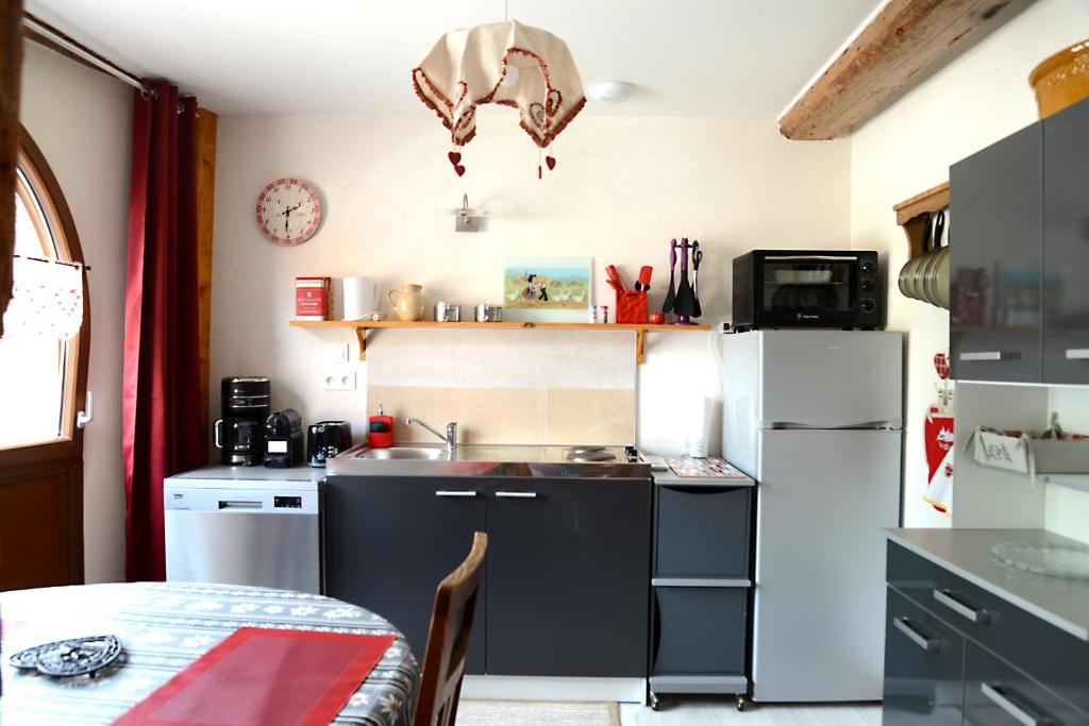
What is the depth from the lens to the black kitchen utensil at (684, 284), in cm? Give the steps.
Edge pixels: (684, 238), (684, 321)
True size across the line of sight ≈ 39.6 cm
Size in the image = 321 - 238 = 83 px
Focal length ≈ 660 px
Depth = focal length · true size / size in the image = 660 · 39.6 / 83 = 314.9 cm
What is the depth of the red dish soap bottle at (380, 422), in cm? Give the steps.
Edge pixels: (380, 401), (378, 448)
True size across the line of sight ≈ 22.7 cm
Size in the image = √((380 - 378)² + (448 - 401)²) = 47 px
Depth = focal length · true size / size in the image = 660 · 22.7 / 47 = 318.8 cm
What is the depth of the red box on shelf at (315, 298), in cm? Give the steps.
Edge pixels: (313, 276), (313, 320)
True size across the line of sight ≈ 21.0 cm
Size in the image = 320 - 276 = 44 px
Depth = focal length · true size / size in the image = 660 · 21.0 / 44 = 315.0 cm
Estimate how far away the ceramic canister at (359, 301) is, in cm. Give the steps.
Edge pixels: (359, 276), (359, 320)
True size across the line of sight ≈ 20.8 cm
Size in the image = 320 - 276 = 44 px
Depth = focal length · true size / size in the image = 660 · 20.8 / 44 = 312.0 cm
